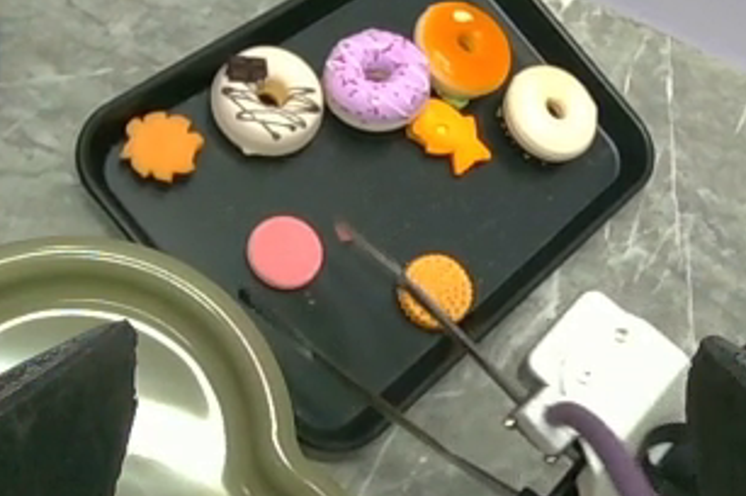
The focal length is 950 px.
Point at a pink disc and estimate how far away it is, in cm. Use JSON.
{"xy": [285, 251], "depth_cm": 56.6}
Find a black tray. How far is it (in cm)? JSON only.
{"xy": [579, 210], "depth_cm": 66.8}
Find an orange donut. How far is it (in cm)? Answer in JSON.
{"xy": [465, 44], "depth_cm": 64.1}
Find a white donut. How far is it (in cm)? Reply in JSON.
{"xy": [550, 110], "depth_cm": 66.3}
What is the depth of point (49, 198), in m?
0.528
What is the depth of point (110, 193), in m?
0.534
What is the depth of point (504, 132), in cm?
66.4
